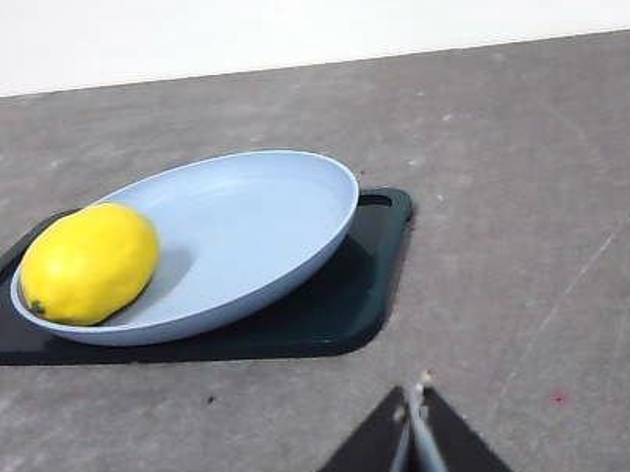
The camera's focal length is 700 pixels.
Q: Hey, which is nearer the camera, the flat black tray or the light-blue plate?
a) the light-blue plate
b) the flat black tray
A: b
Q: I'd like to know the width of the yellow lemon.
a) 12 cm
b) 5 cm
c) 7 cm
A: c
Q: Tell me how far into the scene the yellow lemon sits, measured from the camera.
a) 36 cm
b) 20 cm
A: a
